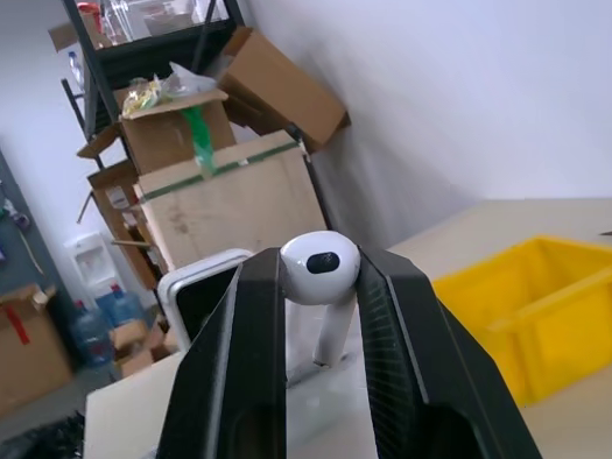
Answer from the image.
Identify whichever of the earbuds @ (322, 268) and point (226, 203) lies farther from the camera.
Point (226, 203), I'd say.
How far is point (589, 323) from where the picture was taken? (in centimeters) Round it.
Roughly 36 centimeters.
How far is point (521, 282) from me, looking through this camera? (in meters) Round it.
Roughly 0.46 meters.
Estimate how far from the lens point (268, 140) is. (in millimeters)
Roughly 1038 millimeters.
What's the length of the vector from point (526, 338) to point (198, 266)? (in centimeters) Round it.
~26 centimeters
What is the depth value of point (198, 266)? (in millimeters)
212 millimeters, roughly.
